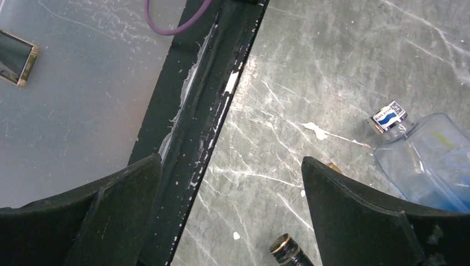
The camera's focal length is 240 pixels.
What's the sideways correction so the jaws line up with the racked blue bottle at x=423, y=152?
Right 183 millimetres
How far ahead, along the approach direction, is the racked blue bottle at x=423, y=152 from the gripper fingers?
51 millimetres
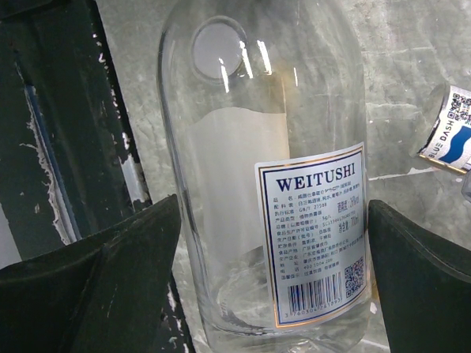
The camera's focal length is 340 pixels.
What's the sideways correction so the jaws line up with the wine bottle at x=249, y=154?
Left 7 millimetres
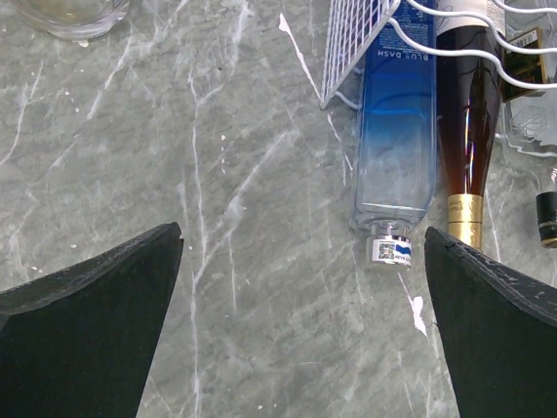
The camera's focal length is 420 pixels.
What's the sideways correction so the jaws line up with the racked blue bottle at x=398, y=145?
Right 65 millimetres
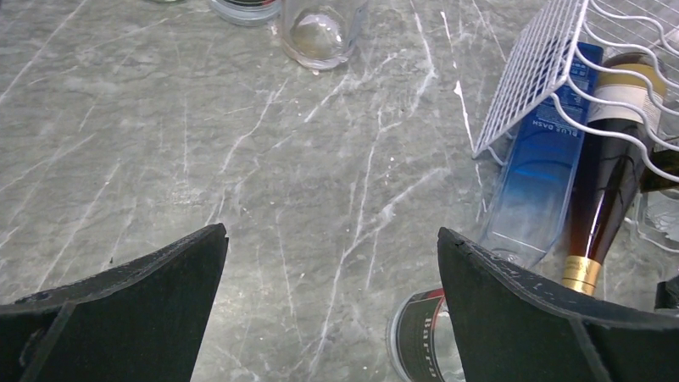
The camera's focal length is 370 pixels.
What's the sideways correction so the jaws line up with the gold cap at x=582, y=269?
Right 235 millimetres
